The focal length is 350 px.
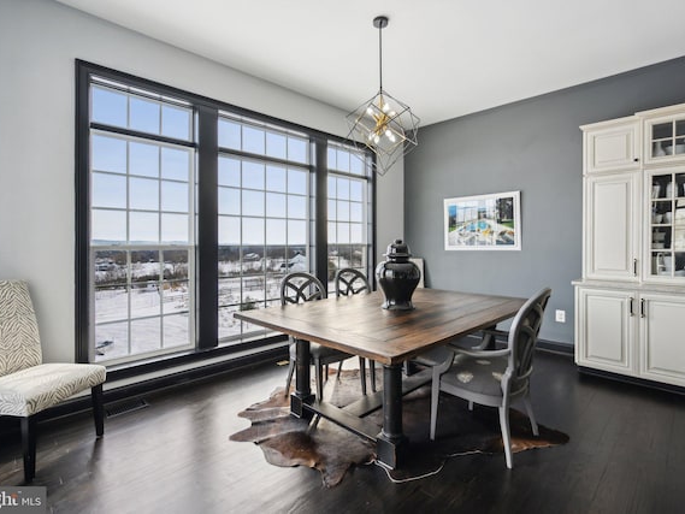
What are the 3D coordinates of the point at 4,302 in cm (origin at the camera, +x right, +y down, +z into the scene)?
(-213, 29, 226)

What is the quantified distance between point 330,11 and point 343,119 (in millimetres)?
2050

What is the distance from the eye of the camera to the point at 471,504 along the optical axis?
5.53 feet

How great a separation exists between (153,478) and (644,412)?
335cm

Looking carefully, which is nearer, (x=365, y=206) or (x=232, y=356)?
(x=232, y=356)

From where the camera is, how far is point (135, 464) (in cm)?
203

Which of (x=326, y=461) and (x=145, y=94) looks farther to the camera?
(x=145, y=94)

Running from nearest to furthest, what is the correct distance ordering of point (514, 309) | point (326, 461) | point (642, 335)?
point (326, 461) < point (514, 309) < point (642, 335)

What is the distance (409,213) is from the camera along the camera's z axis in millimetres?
5511

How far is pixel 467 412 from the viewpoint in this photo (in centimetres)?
260

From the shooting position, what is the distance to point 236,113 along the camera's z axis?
141 inches

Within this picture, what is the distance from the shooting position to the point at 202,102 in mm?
3314

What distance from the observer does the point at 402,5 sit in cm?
257

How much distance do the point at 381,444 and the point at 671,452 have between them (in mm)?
1762

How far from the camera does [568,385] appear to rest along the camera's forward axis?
3.12 meters

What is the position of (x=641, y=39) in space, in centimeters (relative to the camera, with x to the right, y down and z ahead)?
(256, -187, 298)

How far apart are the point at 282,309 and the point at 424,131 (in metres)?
3.91

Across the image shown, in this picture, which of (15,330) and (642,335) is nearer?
(15,330)

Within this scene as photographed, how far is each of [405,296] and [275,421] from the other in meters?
1.28

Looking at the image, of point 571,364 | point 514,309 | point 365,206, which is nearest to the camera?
point 514,309

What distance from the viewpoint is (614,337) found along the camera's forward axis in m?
3.18

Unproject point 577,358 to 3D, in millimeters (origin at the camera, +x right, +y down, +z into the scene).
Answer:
(2284, 982, 3392)

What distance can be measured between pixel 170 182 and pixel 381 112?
2.03 metres
